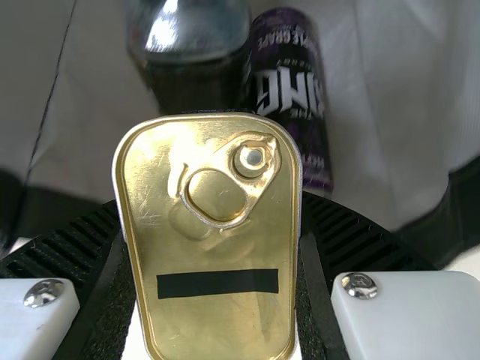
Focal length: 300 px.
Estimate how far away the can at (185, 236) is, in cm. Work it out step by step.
Actual size ≈ 5.2 cm
Edges: (124, 236), (298, 236)
Apparent size = 298 - 124 = 174 px
Depth = focal length × actual size / apparent size = 300 × 5.2 / 174 = 9.0 cm
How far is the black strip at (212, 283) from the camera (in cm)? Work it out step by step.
Actual size ≈ 3.7 cm
Edges: (158, 286), (277, 280)
Apparent size = √((277 - 158)² + (286 - 280)²) = 119 px
Depth = focal length × actual size / apparent size = 300 × 3.7 / 119 = 9.3 cm
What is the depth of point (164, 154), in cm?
8.3
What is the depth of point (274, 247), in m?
0.090
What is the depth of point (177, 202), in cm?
8.6
